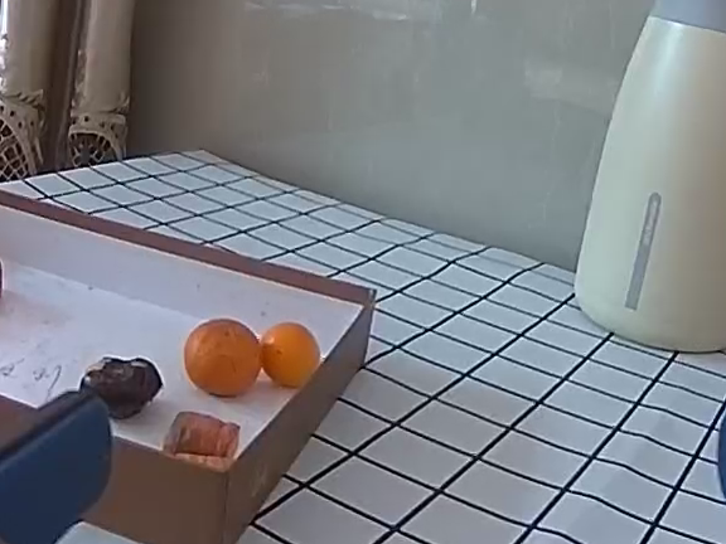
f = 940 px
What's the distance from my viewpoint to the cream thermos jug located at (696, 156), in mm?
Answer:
590 millimeters.
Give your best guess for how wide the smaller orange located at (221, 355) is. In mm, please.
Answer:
39 millimeters.
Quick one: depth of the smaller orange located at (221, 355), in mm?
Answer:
455 millimeters.
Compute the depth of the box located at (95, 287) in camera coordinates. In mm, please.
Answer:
560 millimeters.
